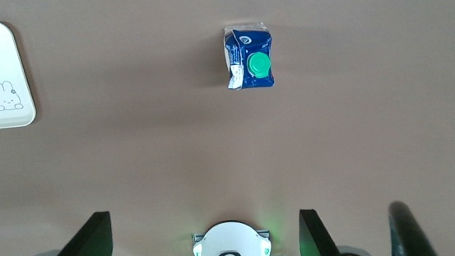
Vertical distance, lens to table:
63.2 centimeters
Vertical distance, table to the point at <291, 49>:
0.0 centimeters
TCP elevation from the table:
49.4 centimeters
